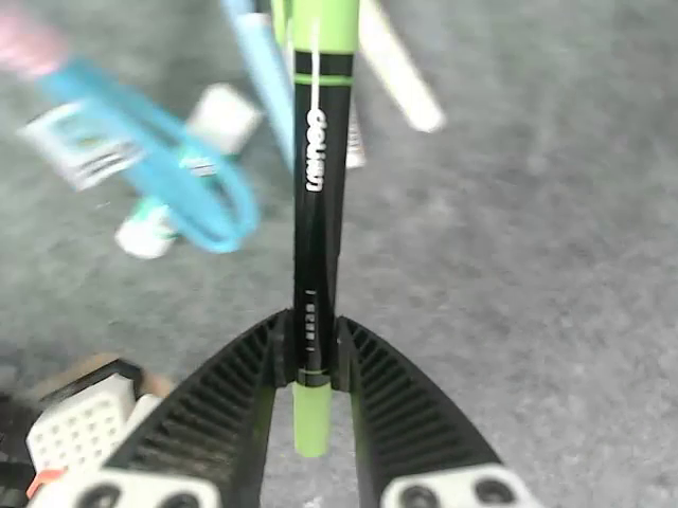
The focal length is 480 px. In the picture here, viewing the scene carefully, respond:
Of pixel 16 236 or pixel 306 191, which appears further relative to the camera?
pixel 16 236

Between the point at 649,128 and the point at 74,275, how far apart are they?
27.1 cm

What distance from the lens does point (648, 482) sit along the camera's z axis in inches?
11.37

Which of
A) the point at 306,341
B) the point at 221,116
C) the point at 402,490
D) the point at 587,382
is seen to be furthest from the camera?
the point at 587,382

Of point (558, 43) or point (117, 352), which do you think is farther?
point (117, 352)

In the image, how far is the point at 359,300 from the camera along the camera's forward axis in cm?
23.6

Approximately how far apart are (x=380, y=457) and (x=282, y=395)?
0.586 ft

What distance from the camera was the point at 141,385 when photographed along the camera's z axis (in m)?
0.26

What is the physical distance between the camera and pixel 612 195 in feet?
0.72

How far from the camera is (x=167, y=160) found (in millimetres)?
188

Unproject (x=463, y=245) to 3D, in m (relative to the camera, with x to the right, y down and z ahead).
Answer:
(0.054, -0.005, 0.227)

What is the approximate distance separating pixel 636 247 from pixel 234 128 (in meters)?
0.19

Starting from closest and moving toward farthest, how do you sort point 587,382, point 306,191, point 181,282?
point 306,191 → point 181,282 → point 587,382

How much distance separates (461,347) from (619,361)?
86 millimetres

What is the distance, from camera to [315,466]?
10.84 inches

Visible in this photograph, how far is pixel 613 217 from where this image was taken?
224 mm

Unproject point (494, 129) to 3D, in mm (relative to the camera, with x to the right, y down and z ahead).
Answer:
(63, -54, 208)

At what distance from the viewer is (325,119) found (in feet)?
0.32

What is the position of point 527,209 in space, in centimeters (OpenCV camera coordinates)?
(8.2, -2.1, 22.2)

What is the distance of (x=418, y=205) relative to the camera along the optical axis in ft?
0.72

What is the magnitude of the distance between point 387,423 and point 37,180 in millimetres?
199

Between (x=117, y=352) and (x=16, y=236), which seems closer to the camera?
(x=16, y=236)

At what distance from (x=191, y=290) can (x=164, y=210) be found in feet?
0.17
